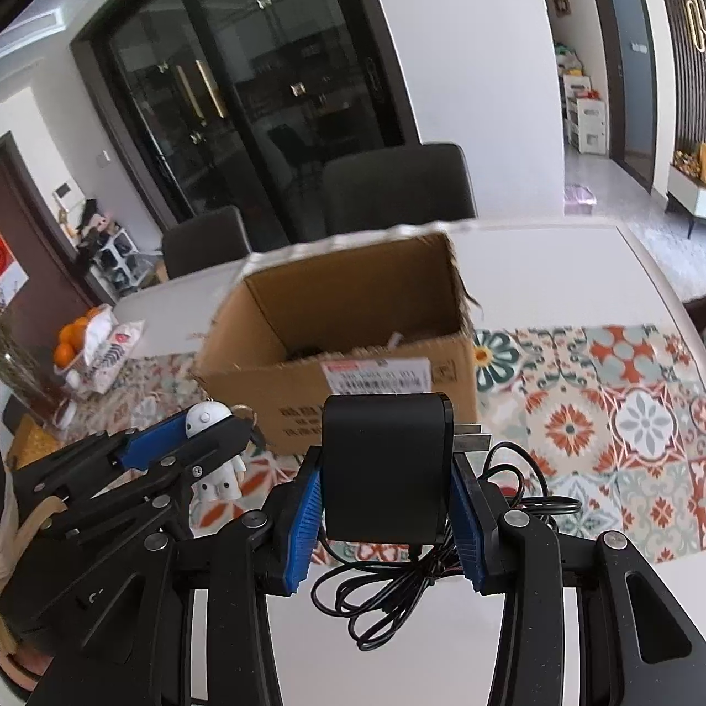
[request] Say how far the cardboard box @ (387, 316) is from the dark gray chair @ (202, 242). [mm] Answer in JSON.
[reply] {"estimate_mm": 715}
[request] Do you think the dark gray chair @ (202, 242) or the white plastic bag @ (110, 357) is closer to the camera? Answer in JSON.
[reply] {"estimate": "white plastic bag"}
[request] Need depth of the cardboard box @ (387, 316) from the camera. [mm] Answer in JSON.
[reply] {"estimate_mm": 390}
